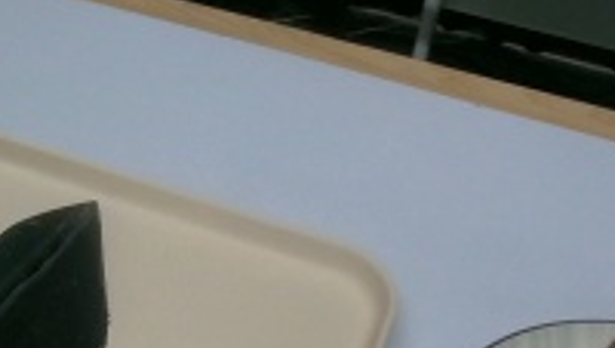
Operator: Farther one, the spot at x=456, y=53 or the spot at x=87, y=303?
Robot: spot at x=456, y=53
Operator: Farther one, the spot at x=478, y=223 or the spot at x=561, y=50?
Robot: spot at x=561, y=50
Operator: Farther one, the spot at x=595, y=90 or the spot at x=182, y=78?
Robot: spot at x=595, y=90
Operator: I need to know: is the spot at x=321, y=214 over 500mm from the camera?
Robot: no
Operator: Straight-line distance, the spot at x=182, y=78 to the spot at x=478, y=223? Answer in mm. No need to be exact. Just the number.
Robot: 220
